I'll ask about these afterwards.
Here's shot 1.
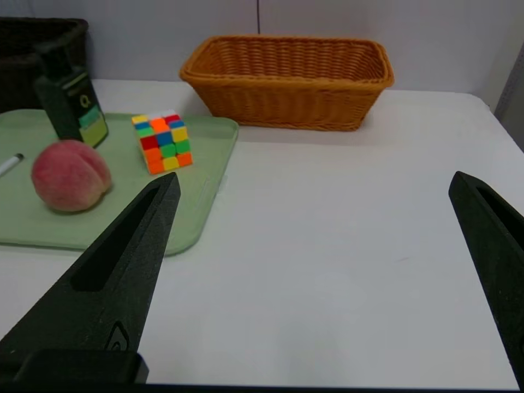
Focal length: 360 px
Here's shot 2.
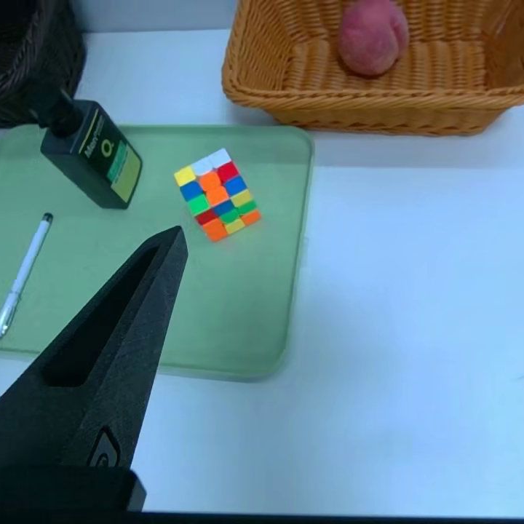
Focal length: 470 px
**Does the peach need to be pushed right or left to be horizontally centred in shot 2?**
left

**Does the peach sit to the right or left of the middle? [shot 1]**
left

